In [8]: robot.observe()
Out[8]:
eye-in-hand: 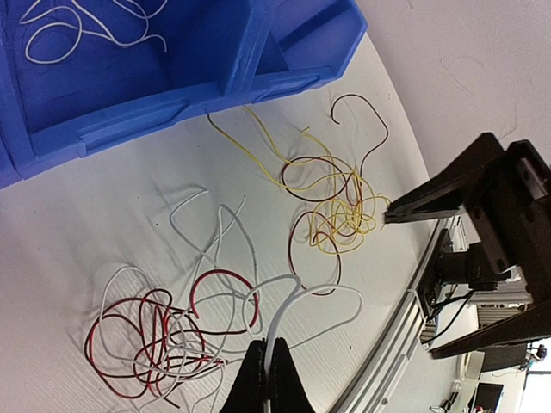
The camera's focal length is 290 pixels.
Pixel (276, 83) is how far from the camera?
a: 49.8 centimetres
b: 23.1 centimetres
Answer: b
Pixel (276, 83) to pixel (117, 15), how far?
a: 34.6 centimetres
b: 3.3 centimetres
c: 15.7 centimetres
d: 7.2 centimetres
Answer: c
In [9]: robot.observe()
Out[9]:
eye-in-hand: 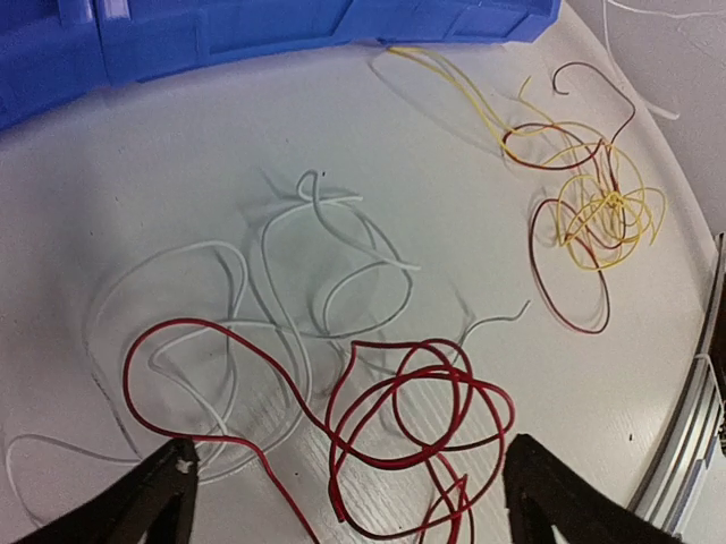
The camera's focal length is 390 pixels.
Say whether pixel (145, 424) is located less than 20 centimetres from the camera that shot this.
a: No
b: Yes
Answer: b
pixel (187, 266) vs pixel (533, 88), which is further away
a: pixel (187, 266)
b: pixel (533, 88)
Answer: b
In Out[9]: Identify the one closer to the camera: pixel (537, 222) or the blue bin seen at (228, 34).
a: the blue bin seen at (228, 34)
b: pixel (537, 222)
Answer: a
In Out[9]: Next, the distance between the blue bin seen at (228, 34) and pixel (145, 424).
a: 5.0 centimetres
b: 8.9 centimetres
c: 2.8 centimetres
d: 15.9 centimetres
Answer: d
